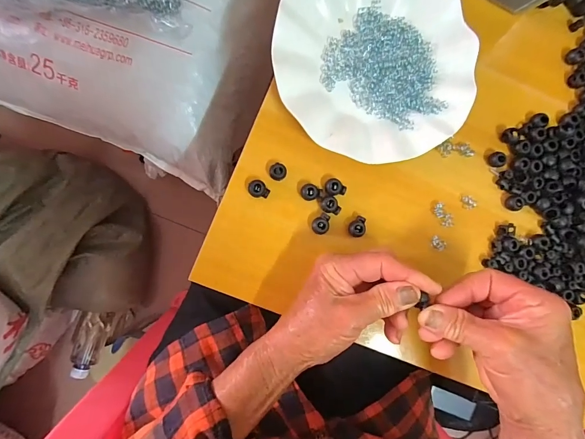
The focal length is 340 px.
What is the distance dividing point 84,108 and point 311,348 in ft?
1.335

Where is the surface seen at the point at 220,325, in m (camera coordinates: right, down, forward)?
(-0.078, 0.115, 0.368)

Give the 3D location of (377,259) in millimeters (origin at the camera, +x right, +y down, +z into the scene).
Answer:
(66, 31, 262)

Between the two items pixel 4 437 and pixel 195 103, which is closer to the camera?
pixel 195 103

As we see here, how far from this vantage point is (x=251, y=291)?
30.5 cm

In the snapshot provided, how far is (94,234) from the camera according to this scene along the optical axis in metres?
0.629

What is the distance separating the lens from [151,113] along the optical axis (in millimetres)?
420

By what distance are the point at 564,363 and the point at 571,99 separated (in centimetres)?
27.5

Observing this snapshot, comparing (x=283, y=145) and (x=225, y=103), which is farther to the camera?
(x=225, y=103)

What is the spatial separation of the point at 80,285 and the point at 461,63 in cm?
70.1

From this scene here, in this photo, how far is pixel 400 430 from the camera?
37.6 cm

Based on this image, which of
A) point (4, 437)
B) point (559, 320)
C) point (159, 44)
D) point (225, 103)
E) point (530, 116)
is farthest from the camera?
point (4, 437)

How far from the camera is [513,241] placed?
324 mm

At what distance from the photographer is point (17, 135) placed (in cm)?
76.9

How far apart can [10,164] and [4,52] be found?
300 mm

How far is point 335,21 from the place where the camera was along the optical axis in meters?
0.313

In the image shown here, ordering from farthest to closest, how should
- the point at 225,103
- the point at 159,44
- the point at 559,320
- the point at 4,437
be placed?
the point at 4,437, the point at 225,103, the point at 159,44, the point at 559,320

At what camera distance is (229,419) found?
0.270 m

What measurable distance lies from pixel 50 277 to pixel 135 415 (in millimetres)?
330

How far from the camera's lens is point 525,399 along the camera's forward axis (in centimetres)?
21.7

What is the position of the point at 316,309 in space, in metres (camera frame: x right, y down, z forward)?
(0.018, 0.068, 0.256)

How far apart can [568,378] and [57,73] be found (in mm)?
563

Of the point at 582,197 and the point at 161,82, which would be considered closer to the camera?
the point at 582,197
